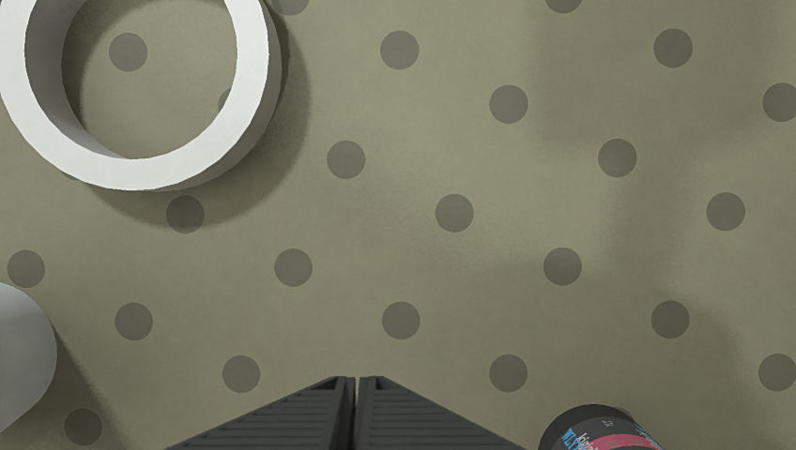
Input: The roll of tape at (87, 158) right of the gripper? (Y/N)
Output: N
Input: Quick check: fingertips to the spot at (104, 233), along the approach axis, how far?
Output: 0.103m
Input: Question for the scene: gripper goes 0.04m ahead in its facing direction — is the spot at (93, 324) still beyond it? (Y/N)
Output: Y
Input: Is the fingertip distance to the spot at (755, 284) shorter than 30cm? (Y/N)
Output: Y
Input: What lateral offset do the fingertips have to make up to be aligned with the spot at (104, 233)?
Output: Left by 0.107m
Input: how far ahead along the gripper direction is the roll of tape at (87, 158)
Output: 0.088m
